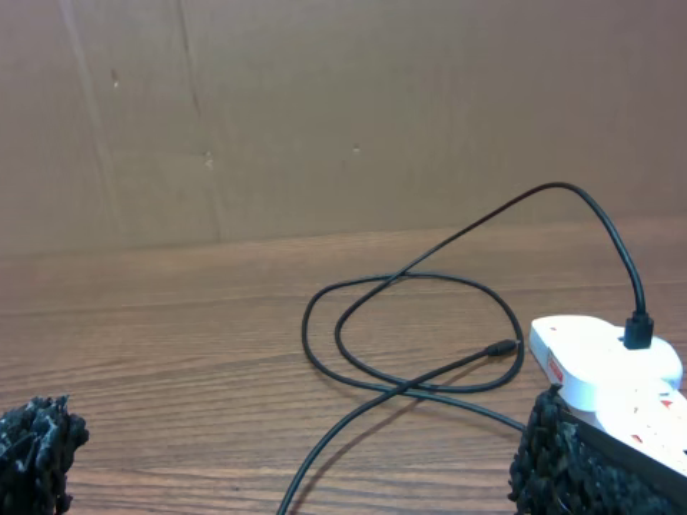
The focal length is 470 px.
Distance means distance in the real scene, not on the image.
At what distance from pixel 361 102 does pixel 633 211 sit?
38.2 centimetres

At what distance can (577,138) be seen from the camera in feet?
1.95

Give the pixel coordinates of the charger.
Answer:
[558,186]

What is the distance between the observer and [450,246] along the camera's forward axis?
58.2cm

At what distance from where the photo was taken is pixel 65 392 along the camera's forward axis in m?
0.37

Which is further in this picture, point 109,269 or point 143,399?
point 109,269

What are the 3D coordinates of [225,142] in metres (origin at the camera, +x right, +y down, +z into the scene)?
(-0.153, -0.148, 0.586)

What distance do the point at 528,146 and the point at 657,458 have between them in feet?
1.36

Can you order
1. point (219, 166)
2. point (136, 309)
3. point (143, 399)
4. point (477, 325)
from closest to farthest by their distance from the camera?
1. point (143, 399)
2. point (477, 325)
3. point (136, 309)
4. point (219, 166)

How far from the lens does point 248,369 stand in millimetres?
392

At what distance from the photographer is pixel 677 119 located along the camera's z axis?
58.8 centimetres

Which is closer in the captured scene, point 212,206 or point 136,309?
point 136,309

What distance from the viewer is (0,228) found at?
62.8cm

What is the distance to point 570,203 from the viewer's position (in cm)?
62.9

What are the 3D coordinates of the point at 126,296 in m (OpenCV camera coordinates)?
(-0.252, 0.046, 0.519)

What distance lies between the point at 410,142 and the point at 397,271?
171mm

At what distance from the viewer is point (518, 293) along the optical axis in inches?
18.71

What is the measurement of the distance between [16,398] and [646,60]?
2.418 ft
